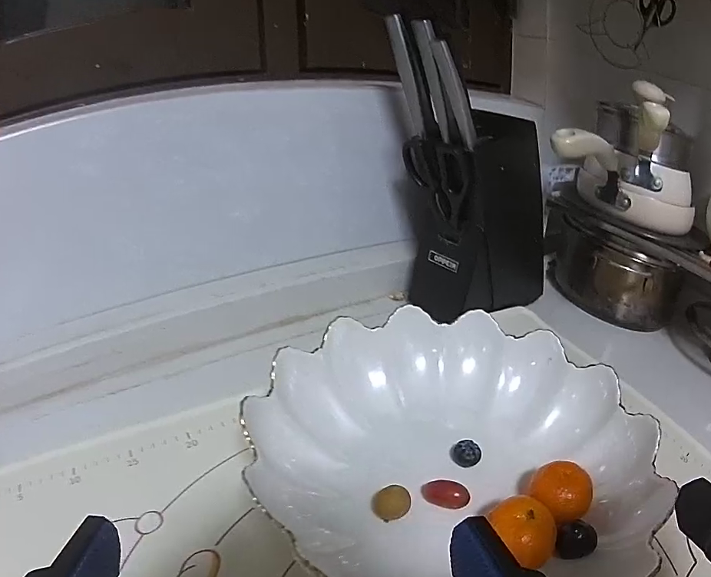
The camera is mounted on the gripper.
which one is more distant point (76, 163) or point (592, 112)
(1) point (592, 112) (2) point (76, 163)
(1) point (592, 112)

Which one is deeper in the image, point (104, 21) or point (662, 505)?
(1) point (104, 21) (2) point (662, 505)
(1) point (104, 21)

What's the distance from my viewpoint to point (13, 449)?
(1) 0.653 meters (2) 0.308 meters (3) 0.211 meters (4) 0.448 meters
(2) 0.308 meters

